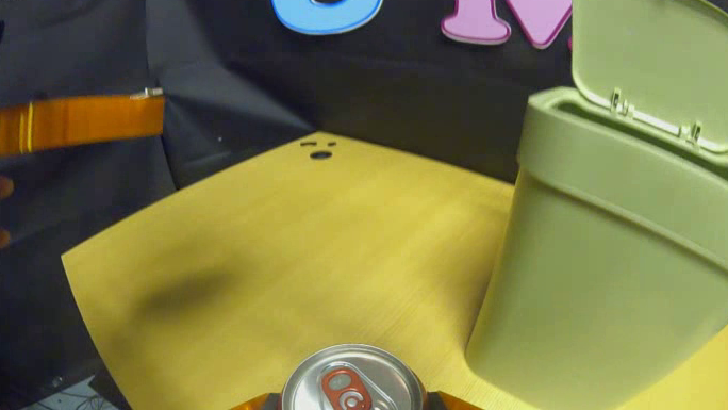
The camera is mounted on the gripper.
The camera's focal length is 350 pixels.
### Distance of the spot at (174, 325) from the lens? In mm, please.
324 millimeters

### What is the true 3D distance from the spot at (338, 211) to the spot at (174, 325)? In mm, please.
318 millimeters

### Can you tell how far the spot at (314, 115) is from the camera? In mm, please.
865 millimeters

